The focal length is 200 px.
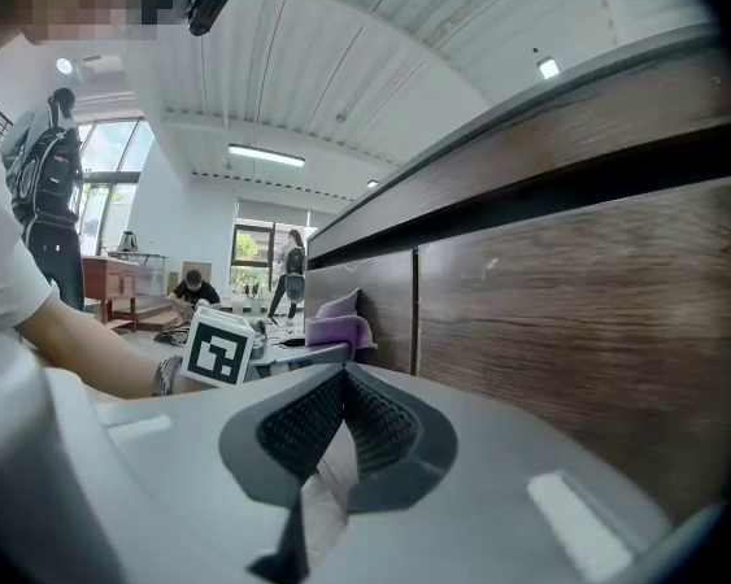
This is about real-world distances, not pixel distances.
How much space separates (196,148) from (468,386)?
14.351 feet

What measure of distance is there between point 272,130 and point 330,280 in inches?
122.22

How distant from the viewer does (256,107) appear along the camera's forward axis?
1.648 metres

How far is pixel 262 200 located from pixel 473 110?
4.376 m

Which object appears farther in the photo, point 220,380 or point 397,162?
point 397,162

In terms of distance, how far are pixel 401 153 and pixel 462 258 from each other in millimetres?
3669

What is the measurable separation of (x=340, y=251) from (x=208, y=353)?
0.836 ft

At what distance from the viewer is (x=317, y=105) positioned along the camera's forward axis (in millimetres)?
1807

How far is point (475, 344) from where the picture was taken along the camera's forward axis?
139 mm

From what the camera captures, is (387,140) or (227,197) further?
(227,197)

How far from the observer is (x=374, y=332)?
0.817 feet

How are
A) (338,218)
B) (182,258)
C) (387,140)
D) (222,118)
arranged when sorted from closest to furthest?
(338,218)
(222,118)
(387,140)
(182,258)

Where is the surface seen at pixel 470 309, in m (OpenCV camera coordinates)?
(0.080, 0.015, 0.143)

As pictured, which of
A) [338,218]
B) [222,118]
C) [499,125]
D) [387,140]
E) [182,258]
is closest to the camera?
[499,125]

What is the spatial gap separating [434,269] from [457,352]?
73 millimetres

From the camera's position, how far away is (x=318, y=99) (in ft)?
5.601

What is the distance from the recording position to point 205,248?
10.770 ft

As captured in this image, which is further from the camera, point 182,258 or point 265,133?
point 182,258

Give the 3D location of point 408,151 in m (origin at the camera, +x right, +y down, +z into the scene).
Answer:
(0.782, -2.362, 2.829)

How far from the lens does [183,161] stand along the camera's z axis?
7.513 ft

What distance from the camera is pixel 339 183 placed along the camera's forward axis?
3.977 metres

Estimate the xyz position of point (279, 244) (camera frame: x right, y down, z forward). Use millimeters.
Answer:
(-2023, -1100, 4282)

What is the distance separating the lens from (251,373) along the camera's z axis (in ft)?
0.604
